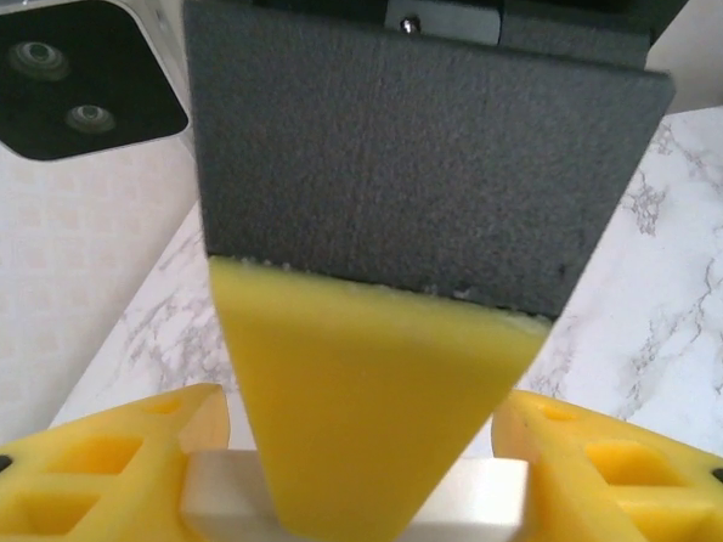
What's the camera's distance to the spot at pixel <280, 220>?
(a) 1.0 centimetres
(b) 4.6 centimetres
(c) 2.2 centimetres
(b)
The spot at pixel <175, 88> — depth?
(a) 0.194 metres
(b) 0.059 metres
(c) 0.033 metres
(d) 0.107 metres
(d)
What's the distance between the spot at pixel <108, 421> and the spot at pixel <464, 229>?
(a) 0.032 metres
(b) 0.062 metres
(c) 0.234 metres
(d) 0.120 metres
(b)
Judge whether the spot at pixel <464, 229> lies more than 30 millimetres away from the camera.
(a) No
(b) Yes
(b)
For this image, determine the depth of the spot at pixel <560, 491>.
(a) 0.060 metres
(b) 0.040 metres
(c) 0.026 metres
(a)
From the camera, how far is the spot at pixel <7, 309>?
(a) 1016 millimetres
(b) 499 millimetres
(b)
